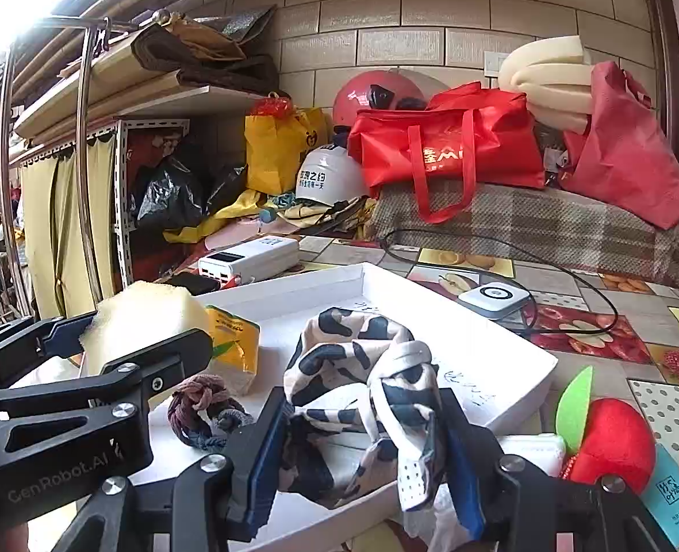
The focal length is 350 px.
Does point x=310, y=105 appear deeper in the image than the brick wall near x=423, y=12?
yes

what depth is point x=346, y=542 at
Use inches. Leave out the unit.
5.3

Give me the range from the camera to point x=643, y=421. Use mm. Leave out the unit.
115

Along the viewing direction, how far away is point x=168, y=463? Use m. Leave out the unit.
0.173

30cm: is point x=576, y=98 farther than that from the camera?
yes

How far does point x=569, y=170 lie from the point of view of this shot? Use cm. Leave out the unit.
64.5

